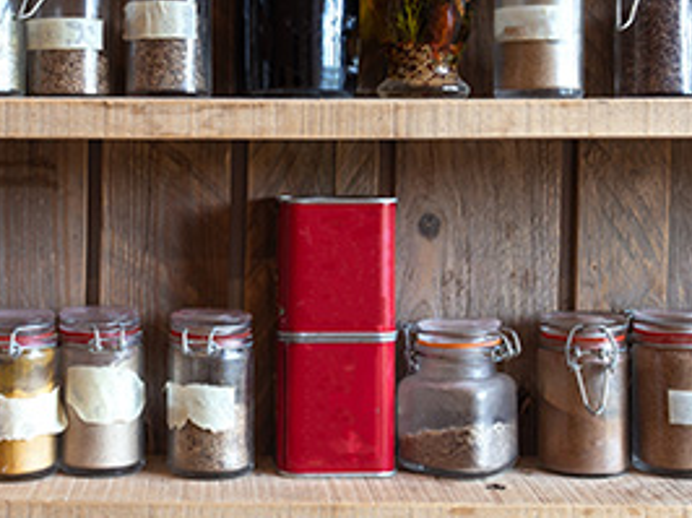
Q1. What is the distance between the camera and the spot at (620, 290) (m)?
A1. The camera is 1.311 m from the spot at (620, 290).

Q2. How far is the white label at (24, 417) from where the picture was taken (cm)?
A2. The white label at (24, 417) sits about 121.2 cm away.

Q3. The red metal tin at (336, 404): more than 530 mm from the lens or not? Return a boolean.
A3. True

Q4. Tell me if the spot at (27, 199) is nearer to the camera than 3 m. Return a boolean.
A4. True

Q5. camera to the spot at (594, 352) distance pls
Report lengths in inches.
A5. Its depth is about 48.4 in.

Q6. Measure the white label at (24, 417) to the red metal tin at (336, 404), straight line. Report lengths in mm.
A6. It comes to 204 mm.

